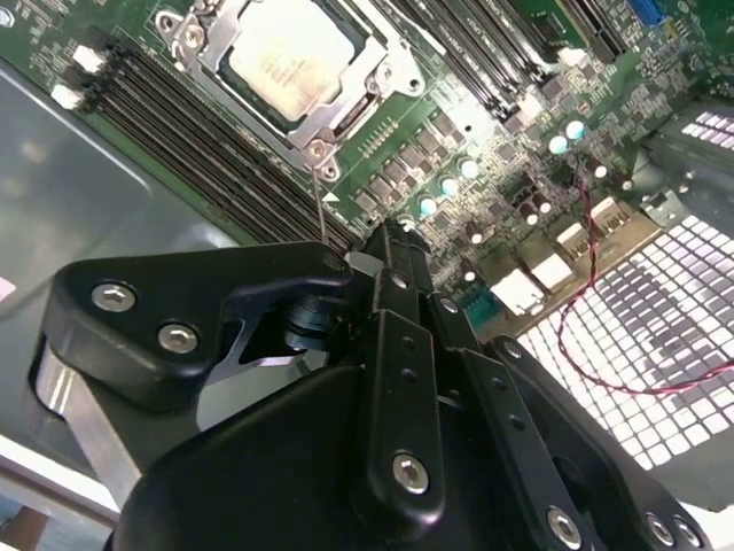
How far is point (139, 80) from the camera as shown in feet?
0.660

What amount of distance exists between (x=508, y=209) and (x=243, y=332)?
0.174m

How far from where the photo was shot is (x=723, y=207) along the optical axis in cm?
18.0

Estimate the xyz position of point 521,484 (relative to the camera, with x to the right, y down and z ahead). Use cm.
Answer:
(2.4, 3.2, 6.8)

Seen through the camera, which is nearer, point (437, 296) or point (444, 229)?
point (437, 296)

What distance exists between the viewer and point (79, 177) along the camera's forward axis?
191 mm

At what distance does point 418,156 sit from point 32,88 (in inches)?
7.02

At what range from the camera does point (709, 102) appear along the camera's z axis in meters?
0.195

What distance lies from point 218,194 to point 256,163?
2.6 centimetres

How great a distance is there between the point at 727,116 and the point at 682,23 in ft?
0.142

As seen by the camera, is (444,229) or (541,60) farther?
(444,229)

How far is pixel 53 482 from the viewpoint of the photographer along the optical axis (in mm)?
110

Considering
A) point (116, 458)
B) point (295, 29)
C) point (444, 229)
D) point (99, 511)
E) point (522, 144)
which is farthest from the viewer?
point (444, 229)

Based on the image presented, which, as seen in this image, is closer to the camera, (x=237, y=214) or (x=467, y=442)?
(x=467, y=442)

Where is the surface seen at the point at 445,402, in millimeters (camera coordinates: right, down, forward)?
(16, 26, 92)

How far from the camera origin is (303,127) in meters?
0.206

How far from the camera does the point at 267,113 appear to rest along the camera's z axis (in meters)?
0.205

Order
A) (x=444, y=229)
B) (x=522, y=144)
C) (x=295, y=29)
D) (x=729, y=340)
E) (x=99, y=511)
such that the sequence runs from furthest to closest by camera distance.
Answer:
1. (x=444, y=229)
2. (x=522, y=144)
3. (x=295, y=29)
4. (x=729, y=340)
5. (x=99, y=511)

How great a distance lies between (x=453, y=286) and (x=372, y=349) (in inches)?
6.78

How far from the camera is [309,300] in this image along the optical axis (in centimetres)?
10.6

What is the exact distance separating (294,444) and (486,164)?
18.6 centimetres

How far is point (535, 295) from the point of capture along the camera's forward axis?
221 millimetres

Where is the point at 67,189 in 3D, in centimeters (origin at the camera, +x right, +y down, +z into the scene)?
(-12.0, -3.4, 18.2)
